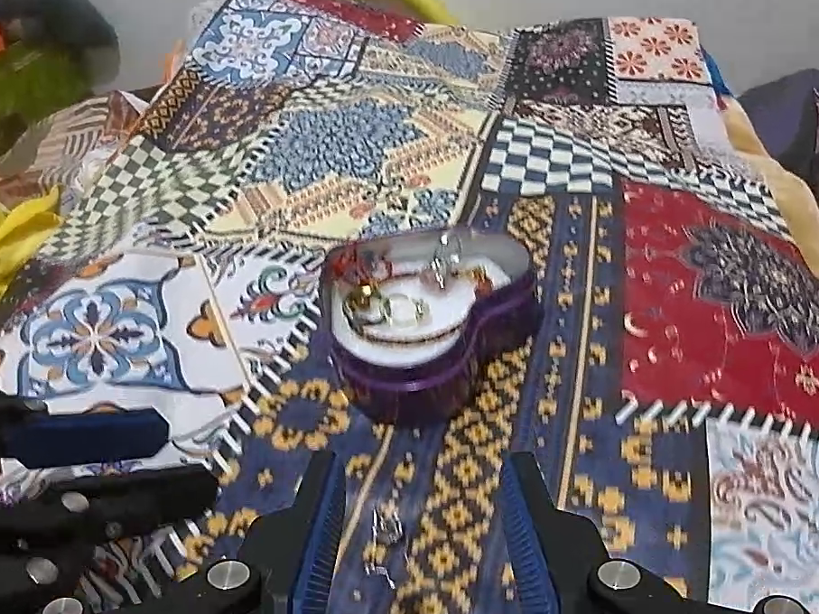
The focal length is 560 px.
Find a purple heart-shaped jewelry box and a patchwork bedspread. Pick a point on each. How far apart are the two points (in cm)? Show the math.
Purple heart-shaped jewelry box: pixel (414, 393), depth ≈ 20.9 cm
Patchwork bedspread: pixel (695, 397), depth ≈ 20.5 cm
Offset in the image plane ≈ 11.4 cm
Depth offset = 20.9 - 20.5 = 0.4 cm
Distance = sqrt(offset in the image plane^2 + depth offset^2) = sqrt(11.4^2 + 0.4^2) = 11.4 cm
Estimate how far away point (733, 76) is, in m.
1.237
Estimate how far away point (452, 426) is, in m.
0.221
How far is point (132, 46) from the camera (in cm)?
145.6
